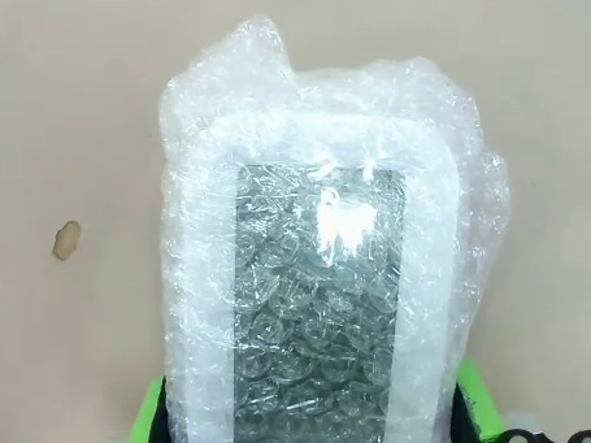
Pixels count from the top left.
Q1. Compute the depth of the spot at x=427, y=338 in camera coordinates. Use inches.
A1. 4.5 in

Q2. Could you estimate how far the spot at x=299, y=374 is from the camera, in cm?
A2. 11.4 cm

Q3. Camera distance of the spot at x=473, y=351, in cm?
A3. 16.6 cm

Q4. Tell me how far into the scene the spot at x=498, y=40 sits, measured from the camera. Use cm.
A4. 15.7 cm

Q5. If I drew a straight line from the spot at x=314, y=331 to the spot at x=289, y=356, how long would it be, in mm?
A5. 9 mm

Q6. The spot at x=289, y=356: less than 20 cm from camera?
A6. yes

